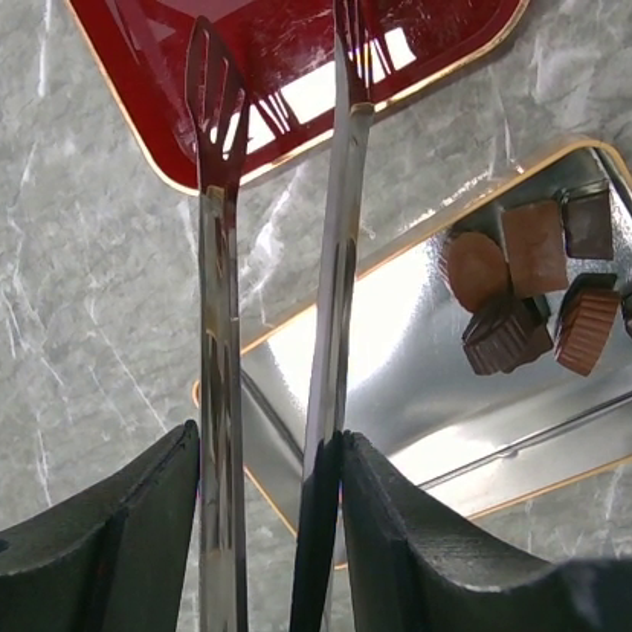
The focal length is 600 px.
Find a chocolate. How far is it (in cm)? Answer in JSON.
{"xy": [532, 228], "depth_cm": 23.2}
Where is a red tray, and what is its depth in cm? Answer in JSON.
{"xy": [281, 38], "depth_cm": 24.4}
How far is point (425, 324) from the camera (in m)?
0.276
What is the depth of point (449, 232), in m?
0.249
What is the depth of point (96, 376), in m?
0.345
